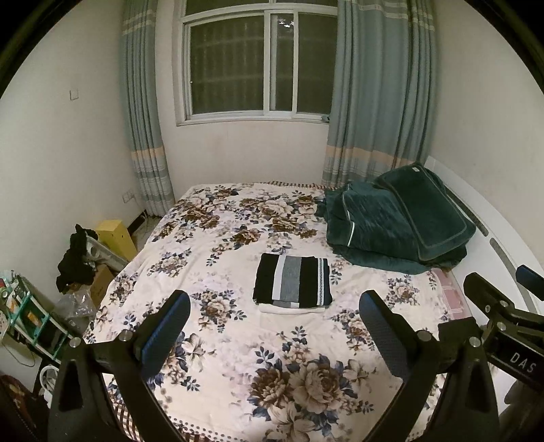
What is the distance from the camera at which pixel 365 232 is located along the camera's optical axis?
0.896 metres

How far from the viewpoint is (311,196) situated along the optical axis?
4.516 ft

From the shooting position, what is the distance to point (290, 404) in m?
0.441

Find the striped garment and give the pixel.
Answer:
(292, 281)

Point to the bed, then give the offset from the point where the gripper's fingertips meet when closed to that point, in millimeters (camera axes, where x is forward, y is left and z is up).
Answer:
(238, 357), offset (438, 98, -370)

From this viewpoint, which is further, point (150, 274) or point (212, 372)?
point (150, 274)

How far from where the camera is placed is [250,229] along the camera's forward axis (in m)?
1.083

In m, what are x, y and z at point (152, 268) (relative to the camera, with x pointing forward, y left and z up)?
(0.803, 0.504, -0.176)

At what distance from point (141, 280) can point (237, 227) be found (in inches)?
21.39

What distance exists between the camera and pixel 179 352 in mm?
550

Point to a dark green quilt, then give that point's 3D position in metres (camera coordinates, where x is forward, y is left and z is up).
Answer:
[394, 228], at (0.860, -0.579, -0.002)

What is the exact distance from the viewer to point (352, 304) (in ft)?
2.448

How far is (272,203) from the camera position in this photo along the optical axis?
1.293 m

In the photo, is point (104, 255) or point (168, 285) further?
point (104, 255)

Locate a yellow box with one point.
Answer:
[116, 235]

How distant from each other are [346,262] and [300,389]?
592mm

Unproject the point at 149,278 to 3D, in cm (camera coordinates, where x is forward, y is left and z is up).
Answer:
(75.5, 49.8, -20.8)

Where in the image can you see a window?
(258, 65)

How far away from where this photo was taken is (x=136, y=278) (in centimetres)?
75.0

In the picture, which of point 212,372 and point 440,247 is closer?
point 212,372

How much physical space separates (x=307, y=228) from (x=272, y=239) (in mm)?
209

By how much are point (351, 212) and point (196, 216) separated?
2.710ft

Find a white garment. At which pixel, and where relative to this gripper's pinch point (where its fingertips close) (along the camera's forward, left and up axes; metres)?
(288,311), offset (0.579, -0.066, -0.261)
